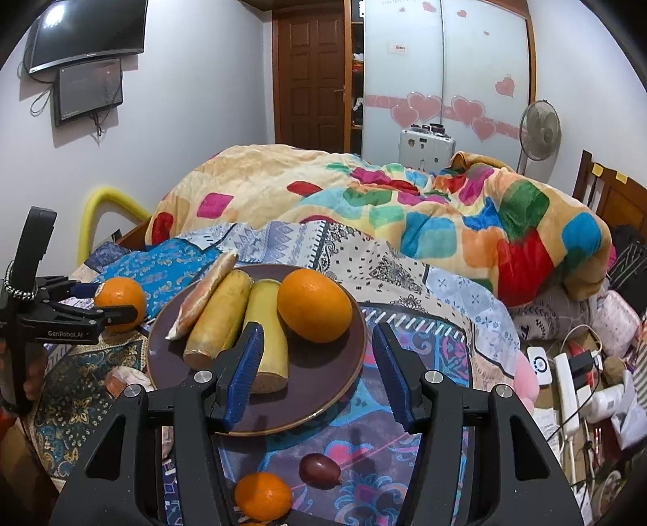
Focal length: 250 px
From the camera's viewpoint, the farther of pixel 123,139 and the dark plum located at 319,471 is pixel 123,139.
Of pixel 167,79 and pixel 212,248, the more distant from the viewpoint is pixel 167,79.
The photo places pixel 379,77 at a depth of 57.3 in.
Measured from the camera, the closer of pixel 168,261 and pixel 250,259 is pixel 168,261.
The distance of the dark plum located at 319,471 from pixel 167,79 is about 73.9 in.
The Euclidean distance from pixel 250,259 to pixel 168,261 measures 6.4 in.
Pixel 379,77 and pixel 212,248 sit about 73.2 in from each other.
